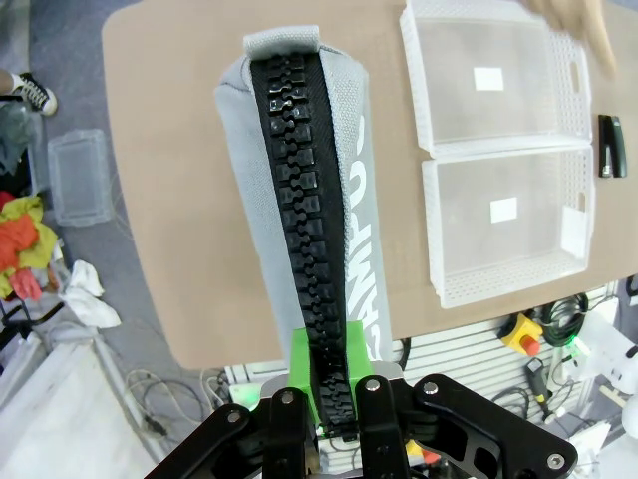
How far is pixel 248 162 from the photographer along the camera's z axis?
0.484 feet

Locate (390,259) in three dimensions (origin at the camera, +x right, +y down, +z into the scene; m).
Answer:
(0.105, 0.022, 0.543)

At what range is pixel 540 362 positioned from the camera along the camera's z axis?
778mm

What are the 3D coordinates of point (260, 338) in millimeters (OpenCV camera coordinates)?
(-98, 151, 568)

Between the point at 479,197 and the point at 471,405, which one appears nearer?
the point at 471,405

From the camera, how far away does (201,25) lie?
41.4 cm

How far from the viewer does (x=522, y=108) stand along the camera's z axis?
480 mm

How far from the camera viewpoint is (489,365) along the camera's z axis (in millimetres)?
794

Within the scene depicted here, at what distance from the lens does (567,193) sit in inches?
20.20

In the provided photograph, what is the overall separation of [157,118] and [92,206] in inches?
43.54

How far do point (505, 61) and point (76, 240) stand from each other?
5.381ft

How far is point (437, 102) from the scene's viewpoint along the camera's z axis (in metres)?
0.472

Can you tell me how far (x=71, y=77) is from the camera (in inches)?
44.00

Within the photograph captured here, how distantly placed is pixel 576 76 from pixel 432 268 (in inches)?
15.39

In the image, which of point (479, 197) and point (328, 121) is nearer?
point (328, 121)

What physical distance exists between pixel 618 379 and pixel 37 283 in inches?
80.16

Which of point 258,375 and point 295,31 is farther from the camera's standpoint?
point 258,375
